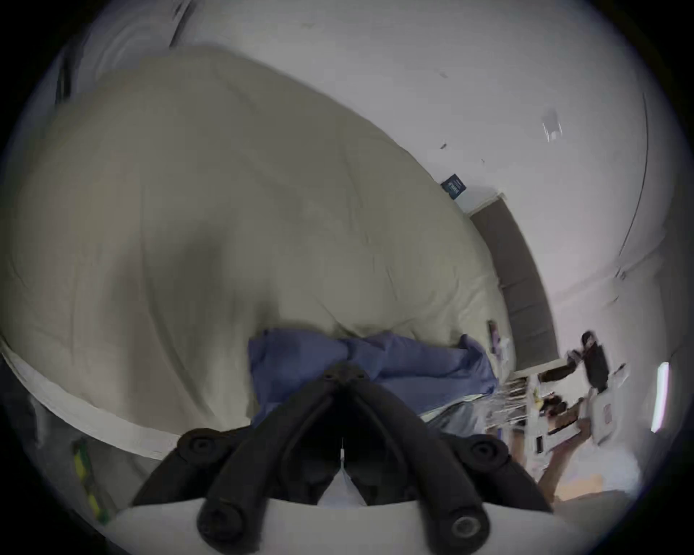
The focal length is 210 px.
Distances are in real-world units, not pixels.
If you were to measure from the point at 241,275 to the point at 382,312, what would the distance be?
0.670 ft

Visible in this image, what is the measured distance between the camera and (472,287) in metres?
0.707

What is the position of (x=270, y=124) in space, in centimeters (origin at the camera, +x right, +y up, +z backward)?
(-13.7, 27.4, -28.1)

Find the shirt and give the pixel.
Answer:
(414, 365)

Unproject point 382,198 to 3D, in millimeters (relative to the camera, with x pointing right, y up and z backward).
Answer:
(77, 177, -429)

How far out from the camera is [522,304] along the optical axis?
2.850 feet

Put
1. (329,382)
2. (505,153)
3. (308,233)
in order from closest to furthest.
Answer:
(329,382) → (308,233) → (505,153)

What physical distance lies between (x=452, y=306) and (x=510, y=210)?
59.96 inches

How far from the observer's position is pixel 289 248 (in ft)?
0.762

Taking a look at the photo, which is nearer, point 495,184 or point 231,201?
point 231,201

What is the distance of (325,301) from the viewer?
0.242m

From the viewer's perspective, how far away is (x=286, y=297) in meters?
0.210

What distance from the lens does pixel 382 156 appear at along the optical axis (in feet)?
1.797

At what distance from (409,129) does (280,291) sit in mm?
1149

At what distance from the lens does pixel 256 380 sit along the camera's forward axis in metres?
0.155

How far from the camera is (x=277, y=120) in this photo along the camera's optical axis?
11.66 inches

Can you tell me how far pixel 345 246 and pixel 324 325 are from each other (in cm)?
12.1

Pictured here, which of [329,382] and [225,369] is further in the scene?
[225,369]
